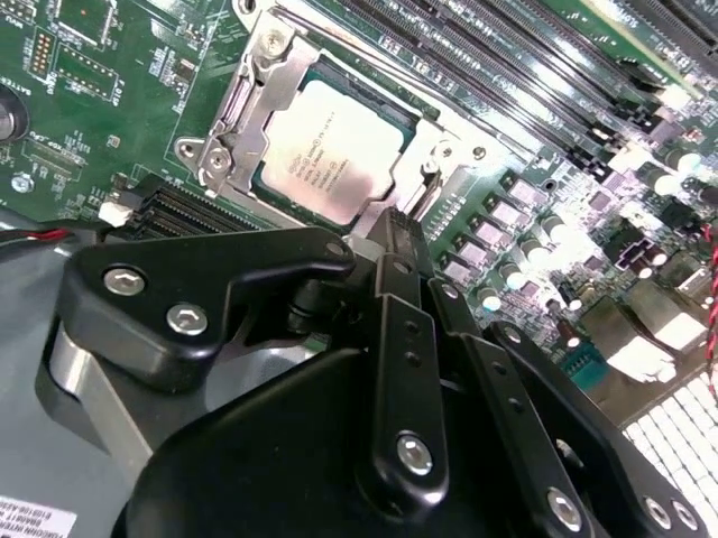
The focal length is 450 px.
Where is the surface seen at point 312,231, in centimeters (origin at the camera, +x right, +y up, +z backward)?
(-1.2, 0.9, -11.6)

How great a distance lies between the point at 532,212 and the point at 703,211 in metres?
0.068

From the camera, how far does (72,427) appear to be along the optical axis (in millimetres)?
80

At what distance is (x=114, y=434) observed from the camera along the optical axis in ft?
0.224

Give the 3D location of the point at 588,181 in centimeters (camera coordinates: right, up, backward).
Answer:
(8.9, 3.3, -17.0)

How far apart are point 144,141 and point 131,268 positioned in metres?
0.109

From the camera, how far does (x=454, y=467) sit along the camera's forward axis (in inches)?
2.90

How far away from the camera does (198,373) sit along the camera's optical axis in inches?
2.84

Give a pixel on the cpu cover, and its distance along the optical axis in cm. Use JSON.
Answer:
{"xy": [268, 84], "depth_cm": 14.8}

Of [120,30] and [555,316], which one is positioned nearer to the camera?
[120,30]

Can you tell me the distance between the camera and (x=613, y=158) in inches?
6.00

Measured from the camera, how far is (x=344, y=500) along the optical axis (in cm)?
6.1

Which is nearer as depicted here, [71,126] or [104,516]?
[104,516]

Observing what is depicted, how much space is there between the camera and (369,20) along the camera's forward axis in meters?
0.142

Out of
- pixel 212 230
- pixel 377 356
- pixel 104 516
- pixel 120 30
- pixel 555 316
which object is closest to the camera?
pixel 377 356

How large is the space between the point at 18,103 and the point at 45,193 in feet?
0.116

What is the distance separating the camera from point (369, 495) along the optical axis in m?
0.061

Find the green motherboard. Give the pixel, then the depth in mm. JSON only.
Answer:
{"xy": [112, 112], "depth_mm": 160}

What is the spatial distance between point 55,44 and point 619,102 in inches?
7.63
